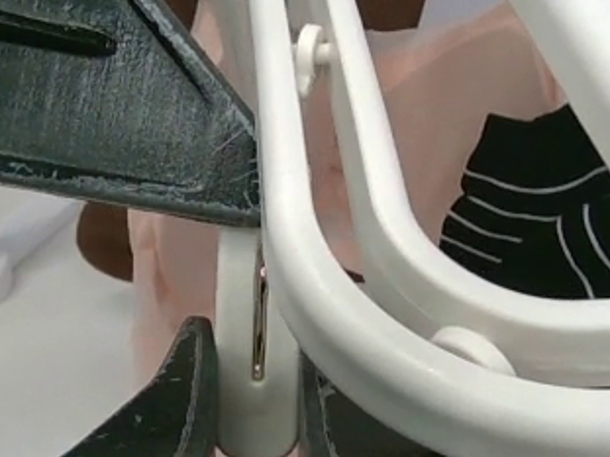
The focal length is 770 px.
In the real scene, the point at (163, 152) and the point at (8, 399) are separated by 43.1cm, point to point.
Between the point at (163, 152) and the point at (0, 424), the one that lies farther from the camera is the point at (0, 424).
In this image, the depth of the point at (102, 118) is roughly 11.8cm.
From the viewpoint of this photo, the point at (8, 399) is 49.5cm away.
